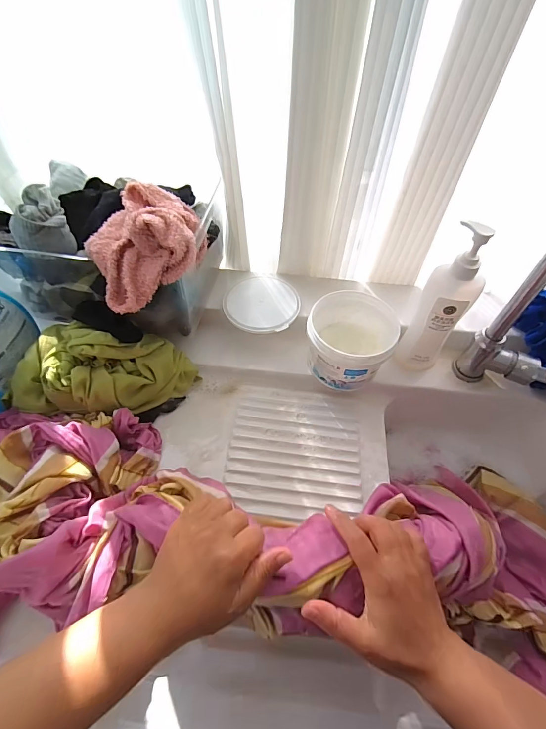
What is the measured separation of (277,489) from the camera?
0.49 meters

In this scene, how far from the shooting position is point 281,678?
361mm

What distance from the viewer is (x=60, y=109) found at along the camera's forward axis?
596 mm

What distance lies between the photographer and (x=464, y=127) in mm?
422

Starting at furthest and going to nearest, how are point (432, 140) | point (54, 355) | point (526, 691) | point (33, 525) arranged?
point (54, 355)
point (432, 140)
point (33, 525)
point (526, 691)

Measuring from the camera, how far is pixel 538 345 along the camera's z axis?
1.836 ft

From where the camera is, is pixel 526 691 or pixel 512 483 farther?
pixel 512 483

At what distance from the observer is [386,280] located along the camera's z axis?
65.5cm

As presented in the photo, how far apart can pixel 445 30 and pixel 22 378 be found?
62.8 cm

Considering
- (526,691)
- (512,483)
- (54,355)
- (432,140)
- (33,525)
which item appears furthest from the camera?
(512,483)

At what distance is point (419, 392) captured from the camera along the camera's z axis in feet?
2.16

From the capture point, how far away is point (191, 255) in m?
0.43

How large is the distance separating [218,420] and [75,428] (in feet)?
0.62

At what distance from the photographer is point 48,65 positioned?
551mm

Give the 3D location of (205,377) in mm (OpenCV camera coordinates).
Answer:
(-109, 20, 585)

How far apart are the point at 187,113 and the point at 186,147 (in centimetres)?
5.9

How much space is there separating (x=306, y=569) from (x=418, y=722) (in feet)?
0.66

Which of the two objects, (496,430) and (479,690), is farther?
(496,430)

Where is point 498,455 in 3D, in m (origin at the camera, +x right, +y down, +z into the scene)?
(0.386, 0.156, 0.618)

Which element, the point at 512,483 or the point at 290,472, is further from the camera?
the point at 512,483

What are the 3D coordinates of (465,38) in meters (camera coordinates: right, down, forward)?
(0.191, -0.322, 0.357)

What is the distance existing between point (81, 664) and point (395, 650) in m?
0.24

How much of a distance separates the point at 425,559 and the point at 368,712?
0.16 meters
